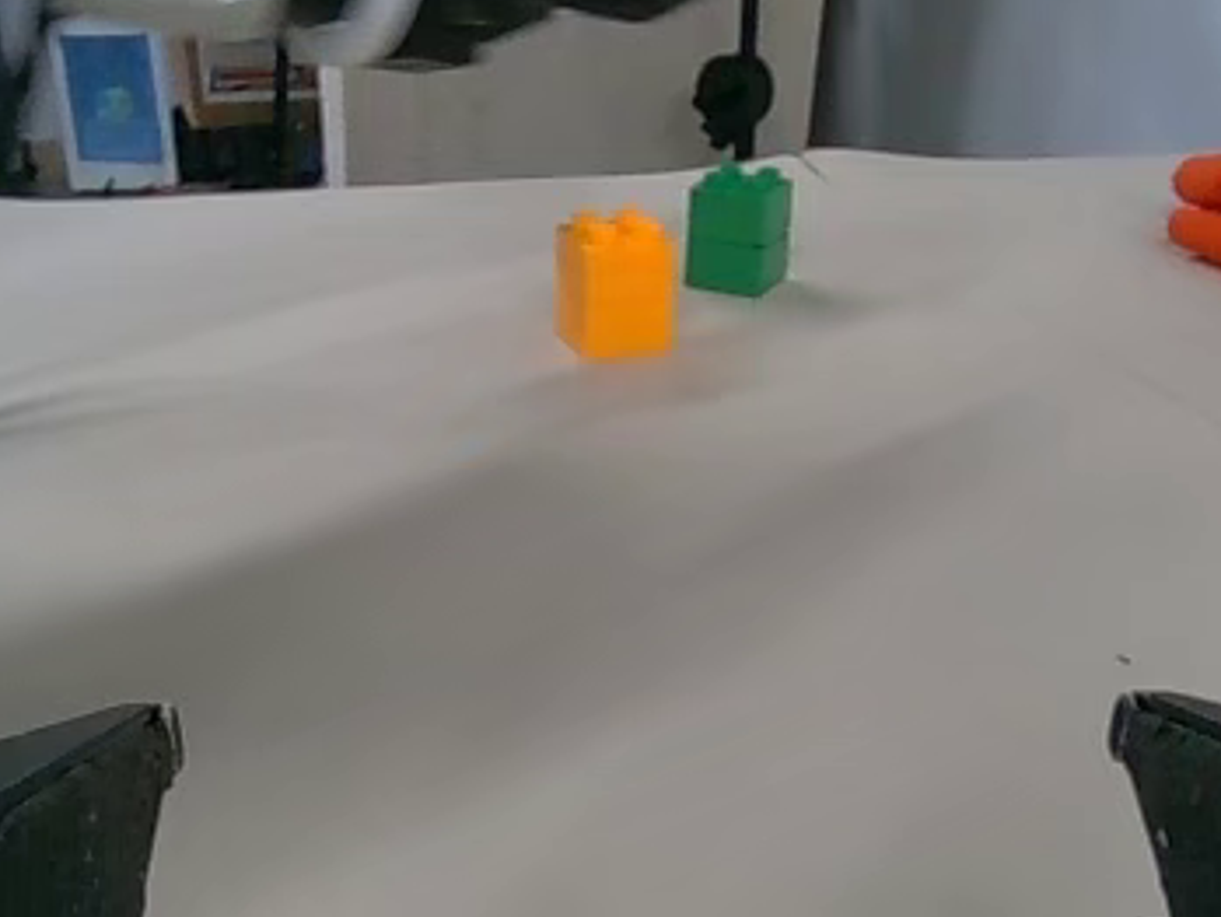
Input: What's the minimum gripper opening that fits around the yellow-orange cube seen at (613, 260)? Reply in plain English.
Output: 1.6 inches wide.
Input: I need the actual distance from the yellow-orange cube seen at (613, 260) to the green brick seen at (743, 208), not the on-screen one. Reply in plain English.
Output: approx 3.6 inches
